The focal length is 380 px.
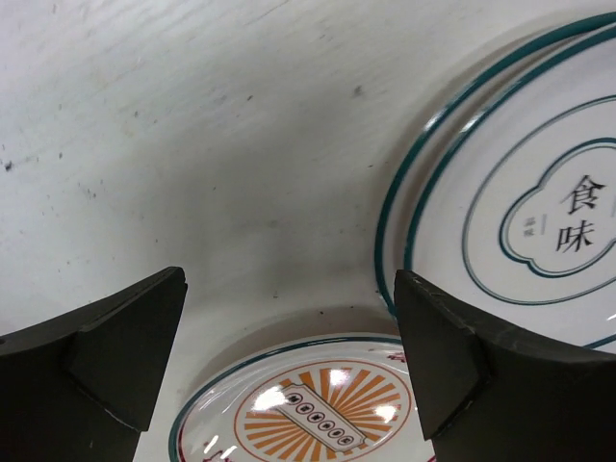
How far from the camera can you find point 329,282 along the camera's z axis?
0.20 meters

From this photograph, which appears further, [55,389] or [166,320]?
[166,320]

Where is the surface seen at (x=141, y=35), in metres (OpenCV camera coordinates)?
(-0.054, -0.068, 0.128)

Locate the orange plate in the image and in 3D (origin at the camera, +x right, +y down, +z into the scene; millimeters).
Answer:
(308,414), at (5, 121, 253)

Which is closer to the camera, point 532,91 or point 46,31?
point 46,31

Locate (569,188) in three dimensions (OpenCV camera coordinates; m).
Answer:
(0.135, -0.023, 0.188)

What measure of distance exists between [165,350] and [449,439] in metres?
0.09

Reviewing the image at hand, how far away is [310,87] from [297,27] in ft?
0.07

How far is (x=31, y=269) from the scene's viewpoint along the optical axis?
170 mm

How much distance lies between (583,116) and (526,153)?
0.03 m

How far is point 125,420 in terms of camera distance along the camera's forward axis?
0.334ft

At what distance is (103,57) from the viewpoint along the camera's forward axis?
0.427ft

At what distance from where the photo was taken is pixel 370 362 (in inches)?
9.28

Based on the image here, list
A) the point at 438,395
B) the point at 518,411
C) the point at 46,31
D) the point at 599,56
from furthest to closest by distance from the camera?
the point at 599,56, the point at 46,31, the point at 438,395, the point at 518,411

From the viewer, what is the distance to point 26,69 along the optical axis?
12.9 centimetres

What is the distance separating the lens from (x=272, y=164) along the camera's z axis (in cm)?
16.0

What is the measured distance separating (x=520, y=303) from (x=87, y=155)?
245mm

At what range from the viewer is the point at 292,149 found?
158mm
